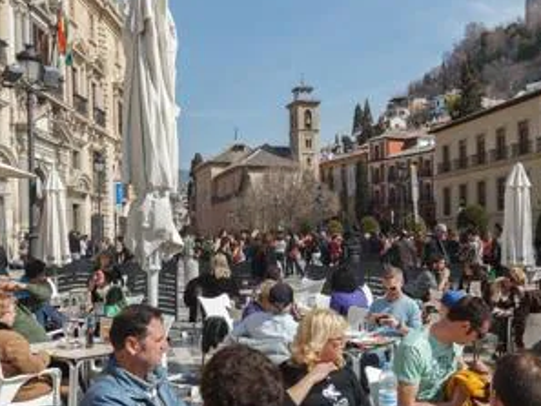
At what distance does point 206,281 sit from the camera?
9.84 metres

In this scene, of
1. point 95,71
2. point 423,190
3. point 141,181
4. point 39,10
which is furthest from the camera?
point 423,190

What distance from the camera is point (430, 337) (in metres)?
4.44

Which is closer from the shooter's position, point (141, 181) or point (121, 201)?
point (141, 181)

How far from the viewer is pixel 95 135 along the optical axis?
41107 millimetres

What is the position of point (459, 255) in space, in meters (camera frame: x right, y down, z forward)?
(6.43, 1.79, 26.42)

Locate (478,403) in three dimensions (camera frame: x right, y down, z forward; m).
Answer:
(1.12, 1.08, 4.15)

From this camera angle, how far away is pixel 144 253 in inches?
339

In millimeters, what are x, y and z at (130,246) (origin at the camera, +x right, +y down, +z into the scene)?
(-1486, 476, 8740)

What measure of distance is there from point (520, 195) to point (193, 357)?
7434 millimetres

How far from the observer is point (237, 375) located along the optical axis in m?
2.26

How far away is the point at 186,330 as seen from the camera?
421 inches

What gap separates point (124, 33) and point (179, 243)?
2234 mm

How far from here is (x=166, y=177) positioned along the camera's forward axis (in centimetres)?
832

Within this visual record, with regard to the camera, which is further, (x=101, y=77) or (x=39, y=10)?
(x=101, y=77)

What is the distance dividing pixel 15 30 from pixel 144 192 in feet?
72.9

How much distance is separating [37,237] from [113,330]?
13049mm

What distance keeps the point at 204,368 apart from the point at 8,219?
25.3 metres

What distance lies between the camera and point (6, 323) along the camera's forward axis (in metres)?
6.03

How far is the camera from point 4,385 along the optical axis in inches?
220

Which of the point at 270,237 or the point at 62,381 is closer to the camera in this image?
the point at 62,381

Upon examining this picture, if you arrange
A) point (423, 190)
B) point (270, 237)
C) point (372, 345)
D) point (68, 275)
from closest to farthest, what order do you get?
point (372, 345) < point (68, 275) < point (270, 237) < point (423, 190)

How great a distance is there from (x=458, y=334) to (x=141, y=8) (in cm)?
519
